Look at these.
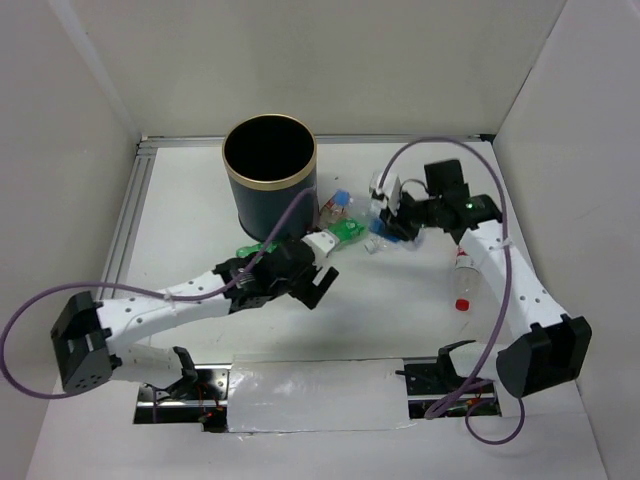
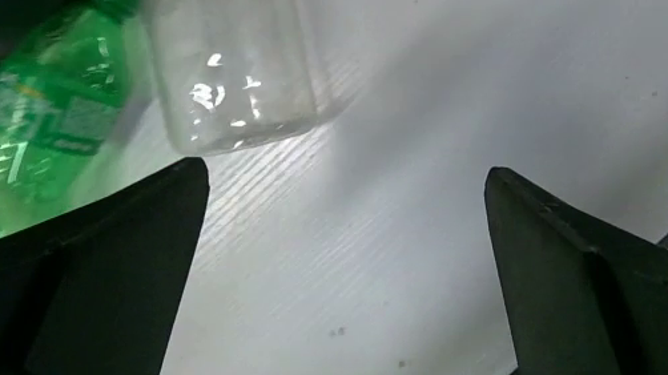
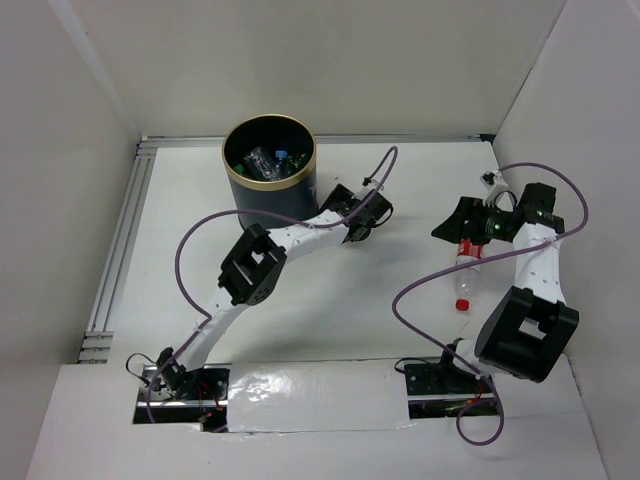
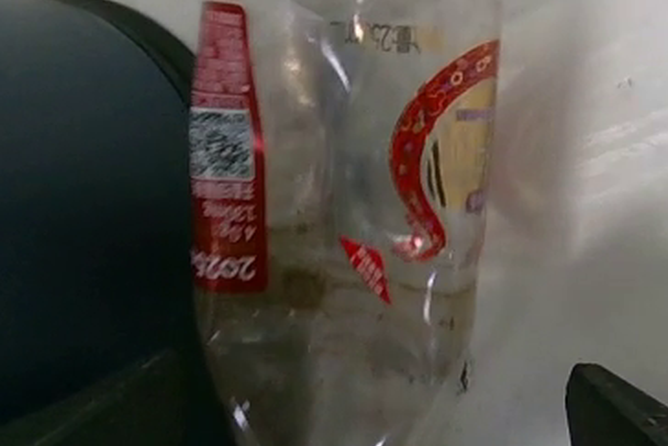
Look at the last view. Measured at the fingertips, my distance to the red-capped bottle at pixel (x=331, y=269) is 24 mm.
